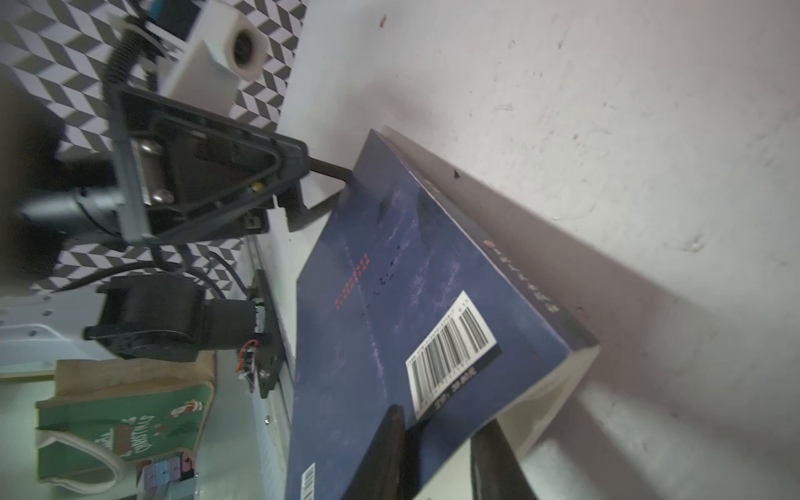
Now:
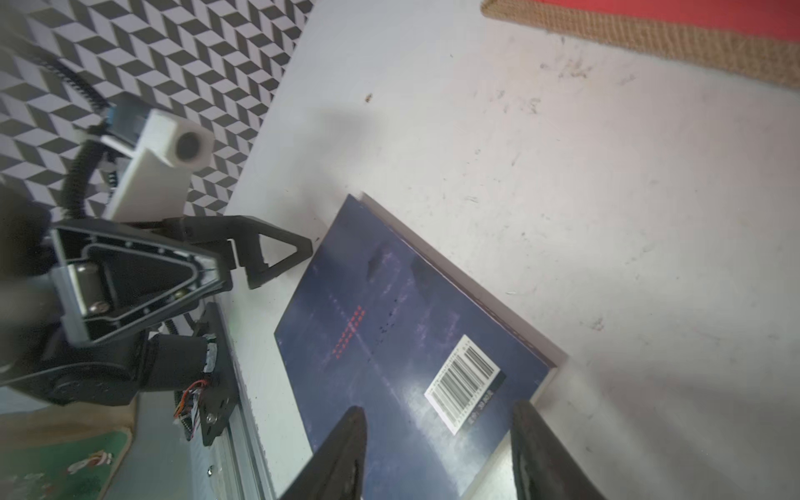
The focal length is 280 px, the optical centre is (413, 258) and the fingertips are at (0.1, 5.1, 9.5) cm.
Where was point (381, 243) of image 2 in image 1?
[393, 181]
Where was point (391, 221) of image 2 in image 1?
[412, 152]
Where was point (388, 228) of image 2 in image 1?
[402, 164]
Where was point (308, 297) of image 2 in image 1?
[327, 244]
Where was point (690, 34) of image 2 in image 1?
out of view
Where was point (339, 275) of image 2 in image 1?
[354, 220]
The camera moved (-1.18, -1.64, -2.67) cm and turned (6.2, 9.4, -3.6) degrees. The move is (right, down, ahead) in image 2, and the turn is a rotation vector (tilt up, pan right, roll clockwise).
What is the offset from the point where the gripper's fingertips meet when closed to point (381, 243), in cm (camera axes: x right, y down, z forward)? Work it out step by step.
In image 1: (393, 181)
Lens distortion: small, but non-square pixels can throw off triangulation
Depth ≈ 20.7 cm
Right of the camera = (x − centre x) × depth ÷ focal length = (381 − 413) × 20.7 ÷ 280 = -2.4 cm
Down from the camera = (y − centre y) × depth ÷ focal length = (243 − 258) × 20.7 ÷ 280 = -1.1 cm
Offset = (right, down, depth) − fingertips = (-2.4, -1.1, 20.7) − (0.1, 5.1, 9.5) = (-2.5, -6.2, 11.2) cm
Would closing now pinch that exact spot? no
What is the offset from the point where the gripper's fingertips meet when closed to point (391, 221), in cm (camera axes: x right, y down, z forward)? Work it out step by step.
In image 1: (412, 152)
Lens distortion: small, but non-square pixels can throw off triangulation
Depth ≈ 22.0 cm
Right of the camera ≈ -1.8 cm
Down from the camera ≈ -2.7 cm
Offset = (right, down, depth) − fingertips = (-1.8, -2.7, 22.0) − (0.1, 5.1, 9.5) = (-1.9, -7.8, 12.5) cm
Would closing now pinch that exact spot? no
